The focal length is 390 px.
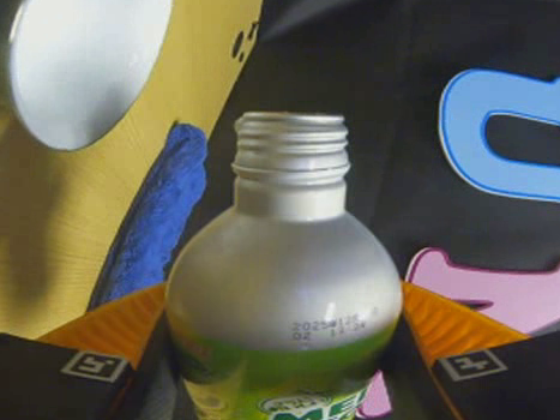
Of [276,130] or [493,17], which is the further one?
[493,17]

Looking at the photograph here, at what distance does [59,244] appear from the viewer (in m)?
0.205

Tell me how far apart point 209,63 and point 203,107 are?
7.1 cm

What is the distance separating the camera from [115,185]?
263 mm

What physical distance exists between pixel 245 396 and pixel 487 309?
0.472 m

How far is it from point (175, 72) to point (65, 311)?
0.756ft

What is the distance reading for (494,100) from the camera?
0.513 meters

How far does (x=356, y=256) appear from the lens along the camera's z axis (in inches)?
3.73

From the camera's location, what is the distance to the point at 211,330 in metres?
0.089

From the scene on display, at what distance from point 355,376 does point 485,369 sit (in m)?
0.037

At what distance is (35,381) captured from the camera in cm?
6.4

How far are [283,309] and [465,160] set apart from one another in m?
0.500

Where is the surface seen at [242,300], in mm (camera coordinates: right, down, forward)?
(-8, 24, 87)

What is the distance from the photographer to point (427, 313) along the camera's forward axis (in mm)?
107

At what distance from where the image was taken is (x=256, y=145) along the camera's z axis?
0.092 meters

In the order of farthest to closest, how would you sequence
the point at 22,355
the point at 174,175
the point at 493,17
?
the point at 493,17 > the point at 174,175 > the point at 22,355

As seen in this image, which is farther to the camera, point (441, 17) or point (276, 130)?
point (441, 17)

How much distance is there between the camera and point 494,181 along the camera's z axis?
0.491 metres

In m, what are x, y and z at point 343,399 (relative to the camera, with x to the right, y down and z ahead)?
(0.018, 0.065, 0.101)

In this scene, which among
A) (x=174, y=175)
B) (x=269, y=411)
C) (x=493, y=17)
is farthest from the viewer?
(x=493, y=17)

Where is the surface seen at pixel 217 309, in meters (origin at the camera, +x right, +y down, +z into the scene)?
(-0.015, 0.027, 0.088)

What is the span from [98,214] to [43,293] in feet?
0.257

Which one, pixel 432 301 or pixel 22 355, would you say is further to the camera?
pixel 432 301
